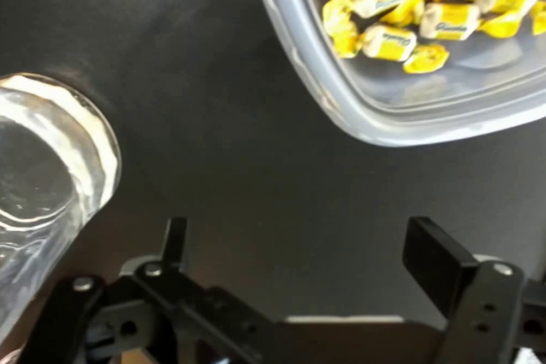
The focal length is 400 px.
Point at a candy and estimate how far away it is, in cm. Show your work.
Pixel: (451, 19)
Endpoints: (422, 19), (478, 23)
Size in the image = √((478 - 422)² + (23 - 19)²) = 56 px
True size ≈ 2.5 cm
Depth = focal length × true size / size in the image = 400 × 2.5 / 56 = 17.9 cm
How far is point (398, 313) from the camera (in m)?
0.283
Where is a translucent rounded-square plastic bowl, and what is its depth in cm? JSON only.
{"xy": [498, 86], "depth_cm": 17.9}
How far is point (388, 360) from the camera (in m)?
0.084
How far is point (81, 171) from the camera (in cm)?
19.8
